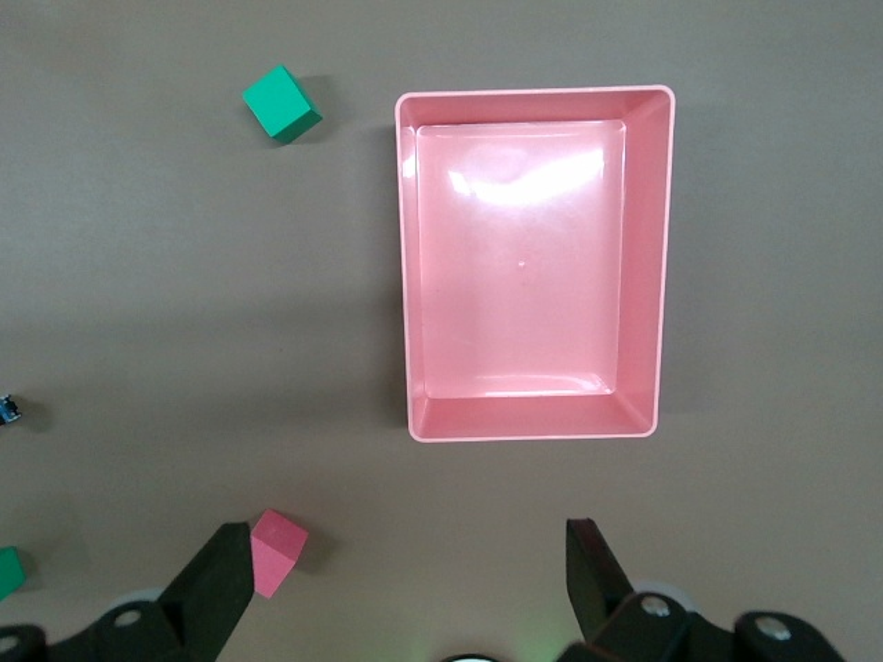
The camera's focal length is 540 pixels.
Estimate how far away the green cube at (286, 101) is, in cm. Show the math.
Physical size ≈ 5.2 cm
Edges: (259, 122), (302, 90)
Size in pixels = √((302 − 259)² + (122 − 90)²) = 54 px
Distance = focal length × physical size ÷ size in pixels = 540 × 5.2 ÷ 54 = 52.0 cm
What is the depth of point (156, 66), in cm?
54.4
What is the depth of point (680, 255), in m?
0.576
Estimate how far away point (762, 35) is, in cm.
52.8
